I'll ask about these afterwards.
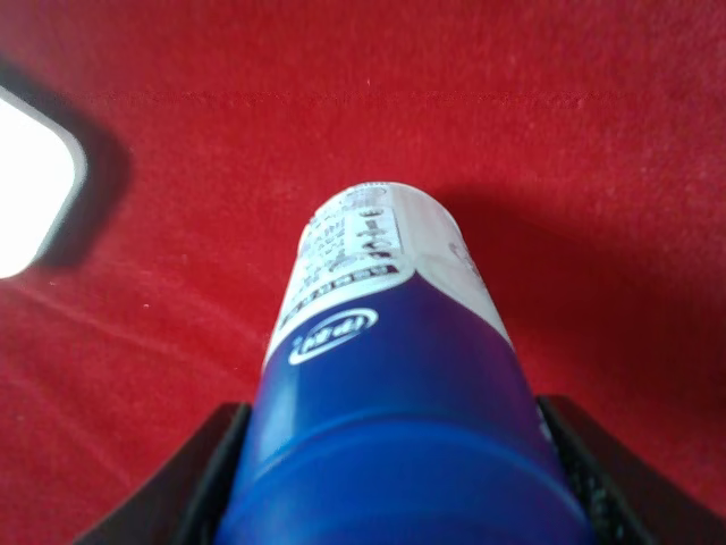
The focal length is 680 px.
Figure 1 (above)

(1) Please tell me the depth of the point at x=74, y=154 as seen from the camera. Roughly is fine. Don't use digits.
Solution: Twenty-four centimetres.
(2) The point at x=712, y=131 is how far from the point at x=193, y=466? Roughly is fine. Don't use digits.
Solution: Twenty-three centimetres.
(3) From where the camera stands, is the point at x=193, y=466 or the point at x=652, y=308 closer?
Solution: The point at x=193, y=466.
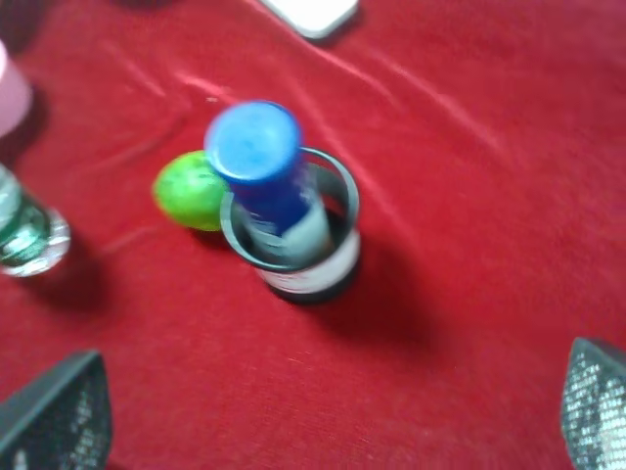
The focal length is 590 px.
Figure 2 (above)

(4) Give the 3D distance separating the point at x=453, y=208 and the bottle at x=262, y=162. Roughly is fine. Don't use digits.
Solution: Twenty-two centimetres.
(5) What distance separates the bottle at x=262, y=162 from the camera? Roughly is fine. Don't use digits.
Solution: Twenty-nine centimetres.
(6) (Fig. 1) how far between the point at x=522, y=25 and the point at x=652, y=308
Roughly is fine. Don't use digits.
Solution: Twelve centimetres.
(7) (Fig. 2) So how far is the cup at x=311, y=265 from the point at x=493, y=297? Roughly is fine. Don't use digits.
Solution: Fifteen centimetres.
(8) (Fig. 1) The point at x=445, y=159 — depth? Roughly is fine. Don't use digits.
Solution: Twenty-five centimetres.
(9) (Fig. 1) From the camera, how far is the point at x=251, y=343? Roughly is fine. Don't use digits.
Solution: Twenty-seven centimetres.
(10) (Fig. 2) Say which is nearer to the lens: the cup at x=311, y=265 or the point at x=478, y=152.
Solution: The cup at x=311, y=265.
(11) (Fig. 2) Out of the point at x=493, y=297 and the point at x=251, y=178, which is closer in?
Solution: The point at x=251, y=178.
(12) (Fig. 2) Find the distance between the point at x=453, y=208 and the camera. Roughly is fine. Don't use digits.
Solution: Forty-seven centimetres.
